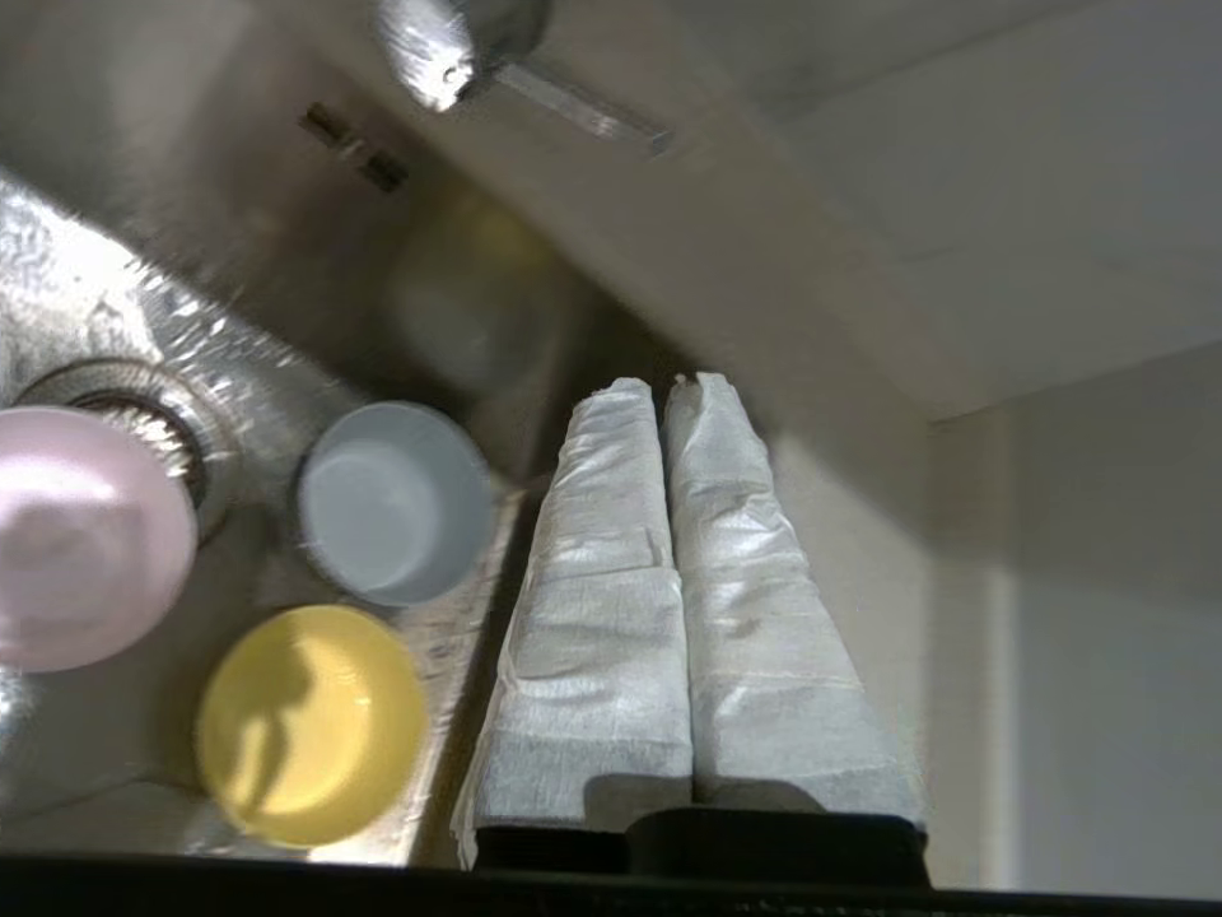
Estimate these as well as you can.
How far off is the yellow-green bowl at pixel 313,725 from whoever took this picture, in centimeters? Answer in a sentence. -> The distance from the camera to the yellow-green bowl at pixel 313,725 is 46.7 centimeters.
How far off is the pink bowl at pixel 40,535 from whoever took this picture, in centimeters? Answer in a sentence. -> The distance from the camera to the pink bowl at pixel 40,535 is 40.8 centimeters.
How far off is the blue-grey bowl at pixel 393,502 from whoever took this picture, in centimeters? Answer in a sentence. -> The distance from the camera to the blue-grey bowl at pixel 393,502 is 54.0 centimeters.
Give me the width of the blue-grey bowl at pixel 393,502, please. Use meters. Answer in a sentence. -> Width-wise, the blue-grey bowl at pixel 393,502 comes in at 0.126 meters.
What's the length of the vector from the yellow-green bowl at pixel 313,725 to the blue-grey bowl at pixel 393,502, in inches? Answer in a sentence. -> The direct distance between the yellow-green bowl at pixel 313,725 and the blue-grey bowl at pixel 393,502 works out to 5.8 inches.
